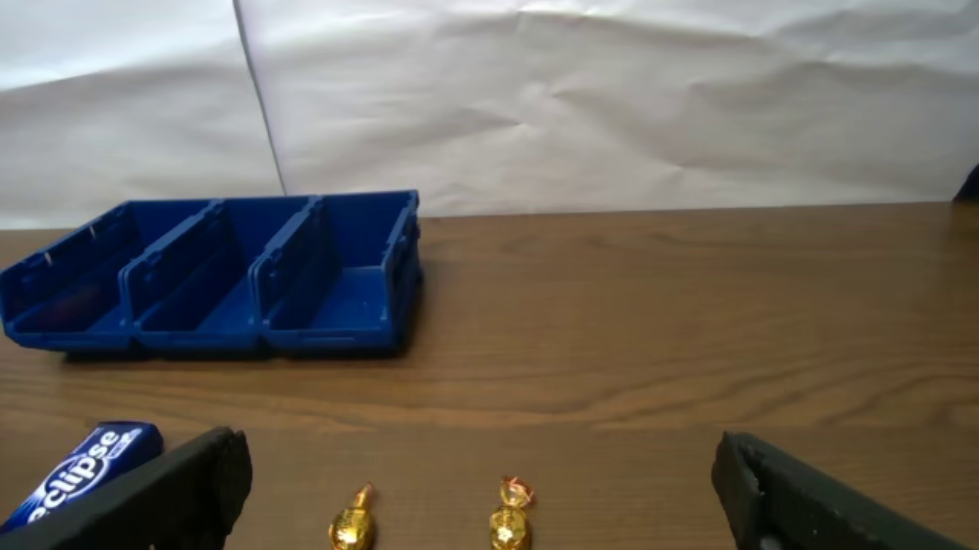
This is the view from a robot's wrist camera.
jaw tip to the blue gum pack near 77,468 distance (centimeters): 30
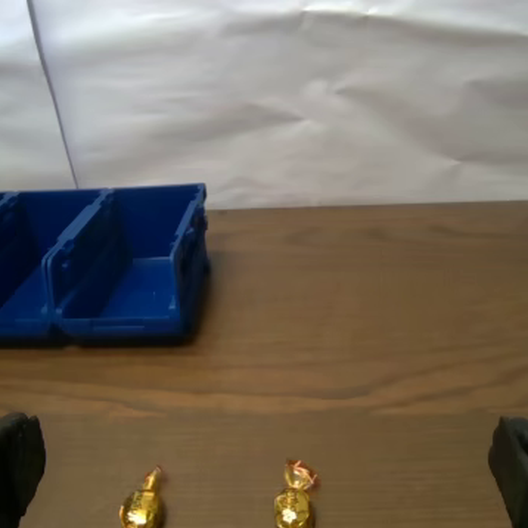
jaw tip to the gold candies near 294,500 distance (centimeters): 18
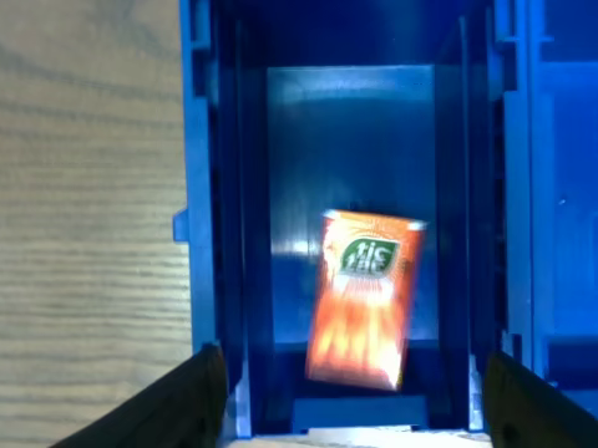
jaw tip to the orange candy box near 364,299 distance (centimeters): 7
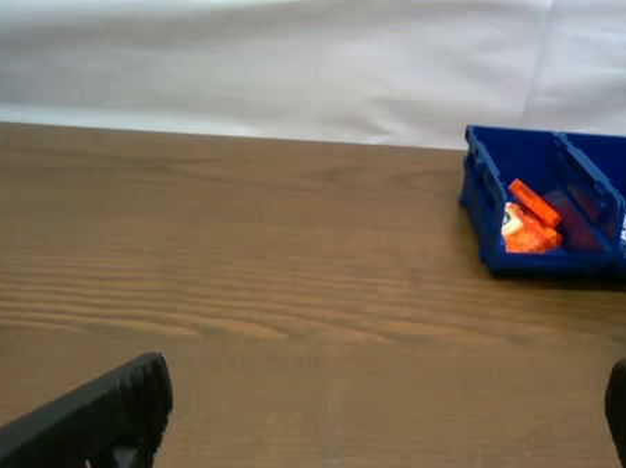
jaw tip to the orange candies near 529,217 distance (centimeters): 35
